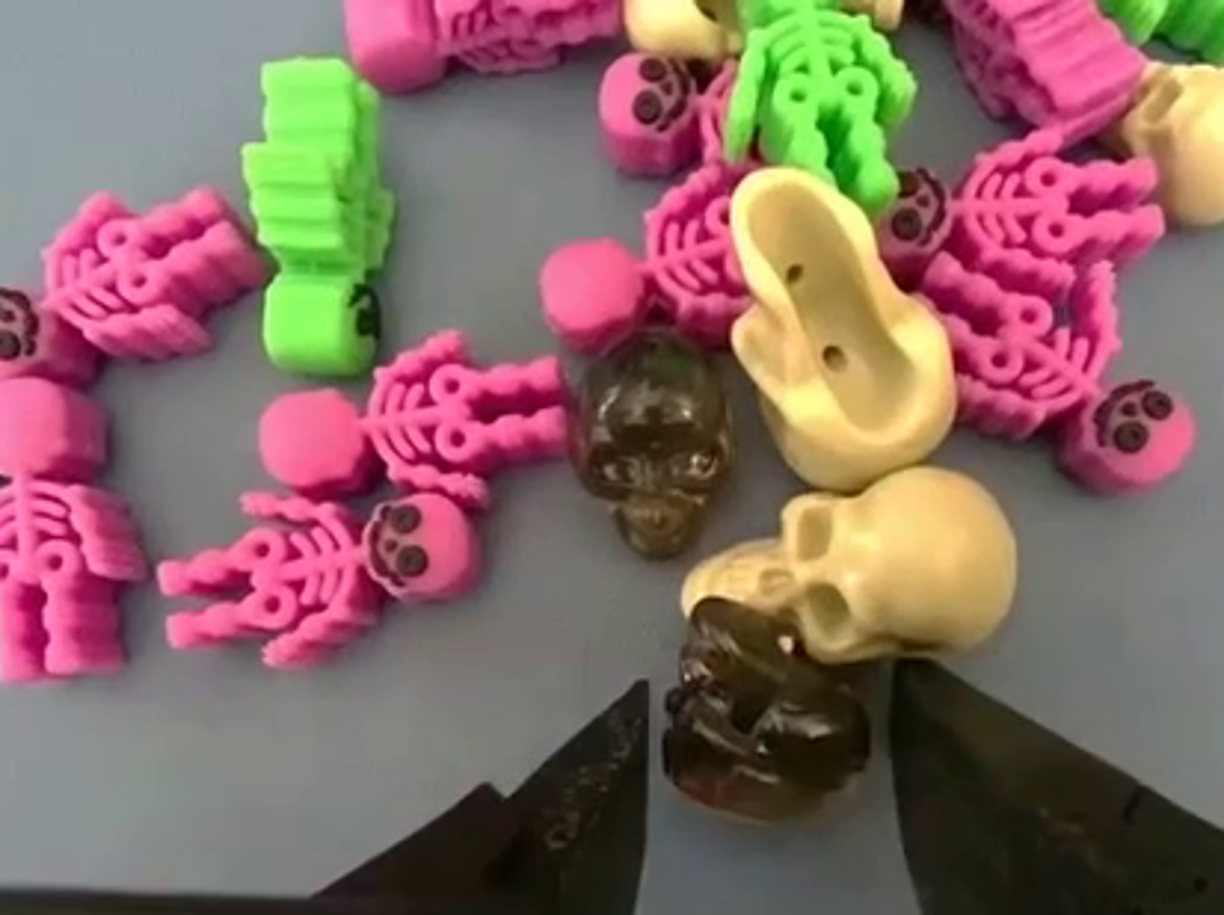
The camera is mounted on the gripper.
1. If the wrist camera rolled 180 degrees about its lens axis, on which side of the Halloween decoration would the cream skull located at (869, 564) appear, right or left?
left
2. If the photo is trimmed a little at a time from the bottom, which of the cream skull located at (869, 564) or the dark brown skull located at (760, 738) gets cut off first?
the dark brown skull
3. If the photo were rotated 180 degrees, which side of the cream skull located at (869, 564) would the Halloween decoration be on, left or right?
right
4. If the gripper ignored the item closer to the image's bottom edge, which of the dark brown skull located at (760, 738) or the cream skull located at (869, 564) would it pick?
the cream skull
